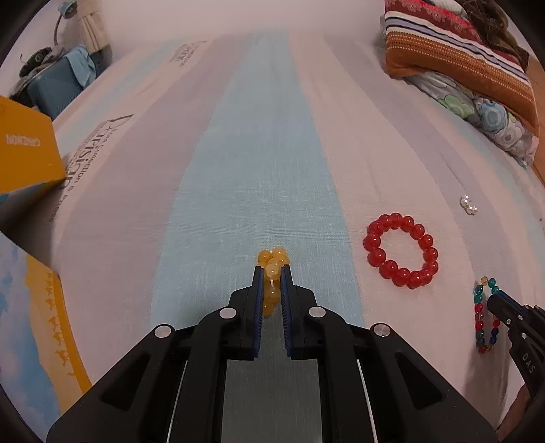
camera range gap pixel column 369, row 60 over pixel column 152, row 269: 385 mm
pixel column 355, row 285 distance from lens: 138 mm
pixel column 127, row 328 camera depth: 112 mm
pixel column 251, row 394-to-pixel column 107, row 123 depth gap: 193 mm
